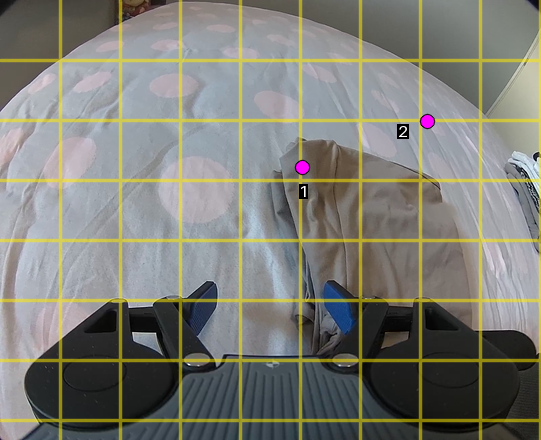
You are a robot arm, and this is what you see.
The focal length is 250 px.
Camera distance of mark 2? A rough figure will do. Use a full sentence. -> The picture puts mark 2 at a depth of 473mm.
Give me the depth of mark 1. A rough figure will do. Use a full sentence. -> Relative to the camera, mark 1 sits at a depth of 206mm.
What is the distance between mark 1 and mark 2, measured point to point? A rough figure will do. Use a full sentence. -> The vector from mark 1 to mark 2 has a length of 477mm.
